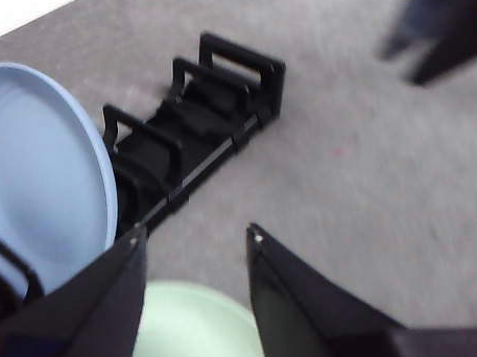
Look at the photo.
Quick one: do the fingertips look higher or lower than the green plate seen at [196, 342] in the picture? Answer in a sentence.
In the picture, the fingertips appear higher than the green plate seen at [196, 342].
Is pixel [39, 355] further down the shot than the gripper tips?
Yes.
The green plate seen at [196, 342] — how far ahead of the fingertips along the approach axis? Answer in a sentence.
Depth-wise, along the approach, the green plate seen at [196, 342] lies in front of the fingers by 7.4 inches.
